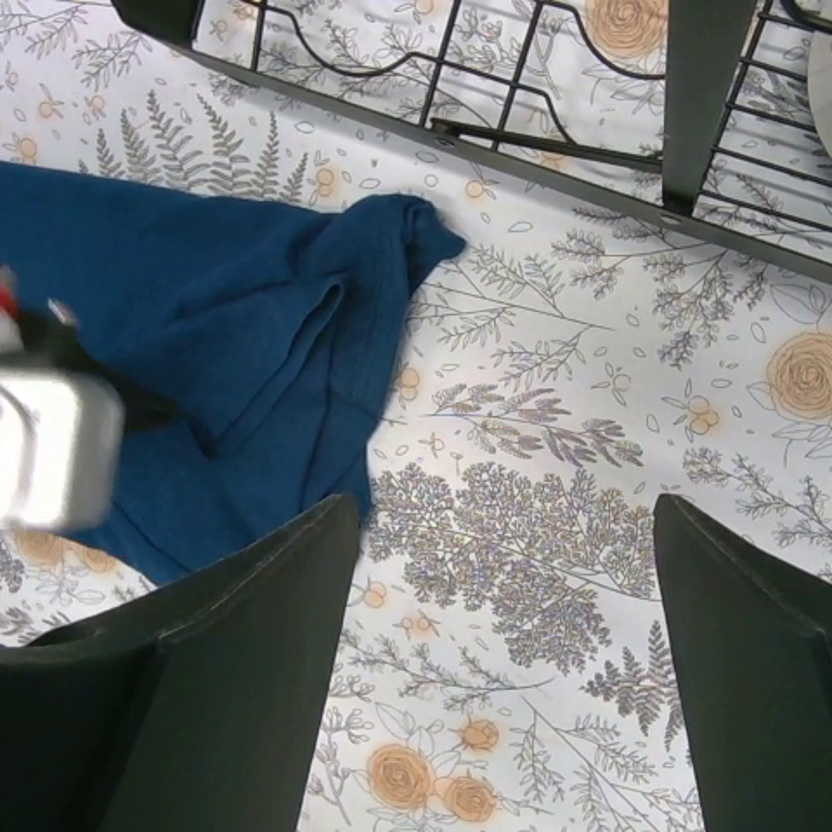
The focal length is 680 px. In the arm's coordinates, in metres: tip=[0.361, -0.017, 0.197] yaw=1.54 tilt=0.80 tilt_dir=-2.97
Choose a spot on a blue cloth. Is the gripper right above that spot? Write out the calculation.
Blue cloth: at (257, 312)
Spot straight below the gripper: (588, 426)
Offset right in the image ≈ -0.164 m
Offset up in the image ≈ 0.056 m
Image right, in the arm's axes = (cos(yaw), sin(yaw)) = (cos(1.54), sin(1.54)) = (0.031, 1.000)
Image up, in the arm's axes = (-sin(yaw), cos(yaw)) = (-1.000, 0.031)
Move = offset right × image right + offset up × image up = -0.164 × (0.031, 1.000) + 0.056 × (-1.000, 0.031) = (-0.061, -0.162) m
New position = tip + move = (0.361, -0.017) + (-0.061, -0.162) = (0.300, -0.179) m
Distance to move = √((-0.061)² + (-0.162)²) = 0.173 m
Lined up (within 0.02 m)? 0.173 ≥ 0.02, so no
